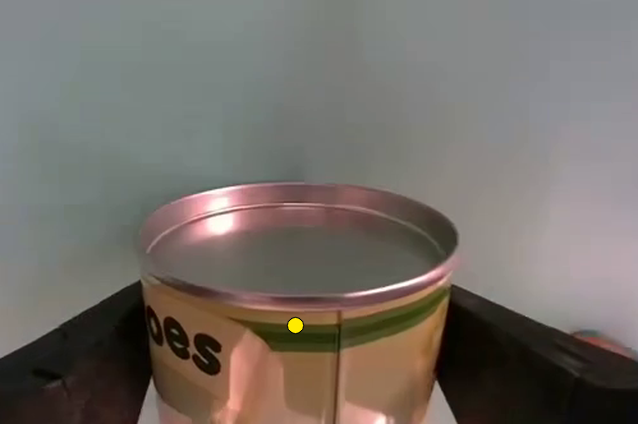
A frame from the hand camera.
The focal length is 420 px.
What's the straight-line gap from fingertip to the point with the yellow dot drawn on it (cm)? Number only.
4.4

